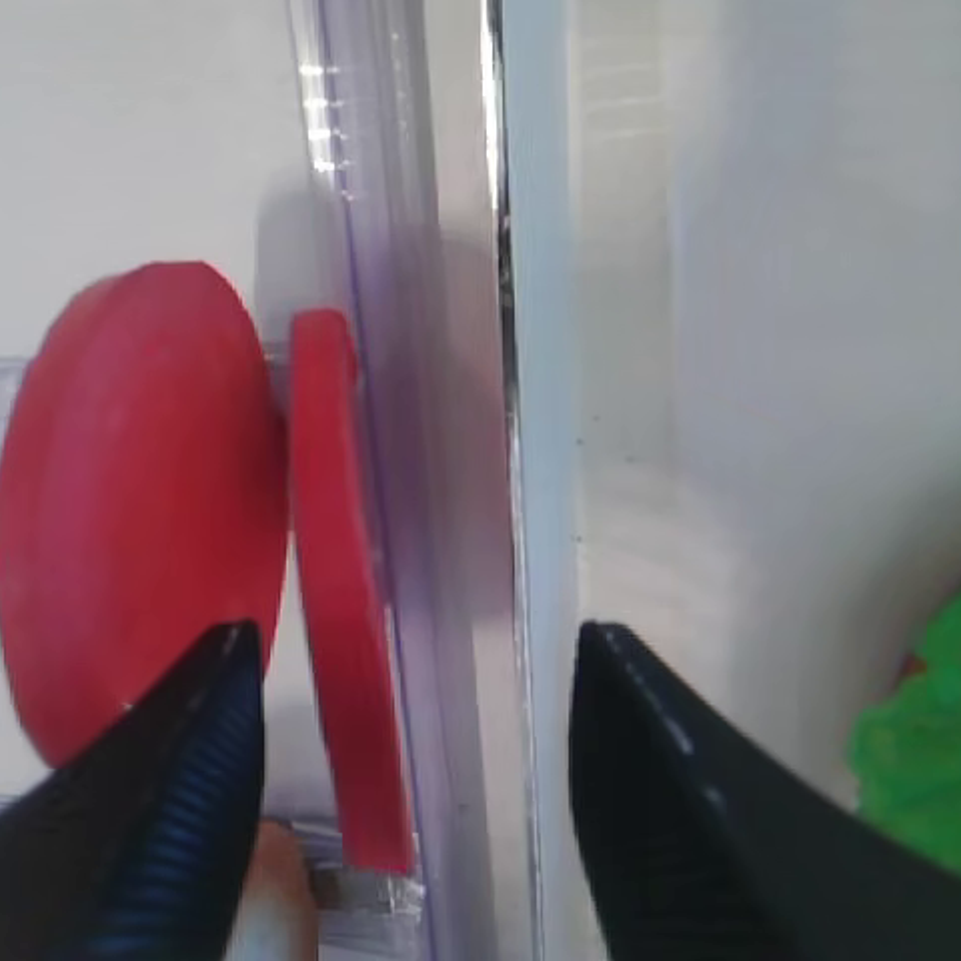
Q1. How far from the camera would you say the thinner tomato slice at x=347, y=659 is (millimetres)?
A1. Close to 117 mm.

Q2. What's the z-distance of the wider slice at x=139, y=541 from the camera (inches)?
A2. Somewhere near 5.1 in.

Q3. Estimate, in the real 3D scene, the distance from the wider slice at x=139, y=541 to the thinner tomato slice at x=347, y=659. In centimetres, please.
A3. Just about 3.3 cm.

